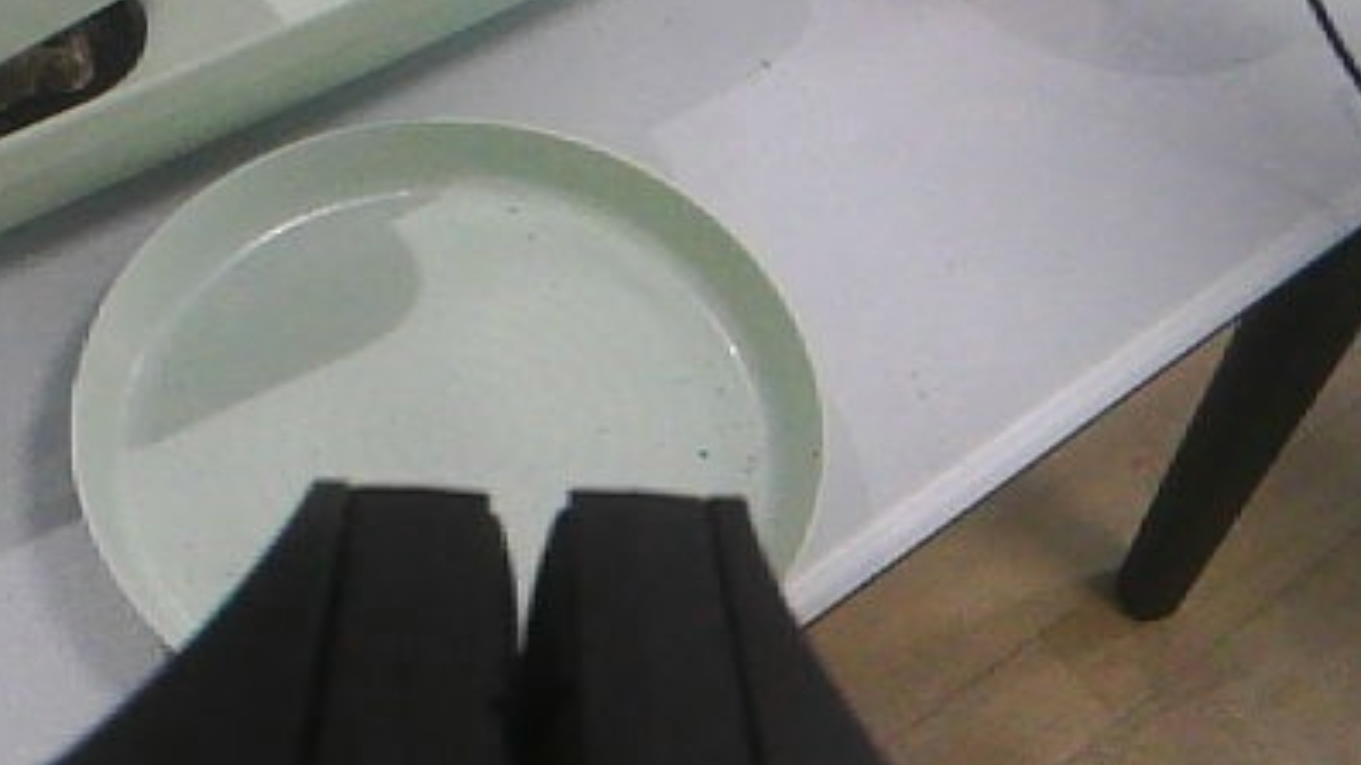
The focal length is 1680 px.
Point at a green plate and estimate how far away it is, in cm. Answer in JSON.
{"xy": [485, 307], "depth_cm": 45.5}
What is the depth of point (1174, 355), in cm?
47.3
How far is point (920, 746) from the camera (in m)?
1.216
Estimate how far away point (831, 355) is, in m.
0.460
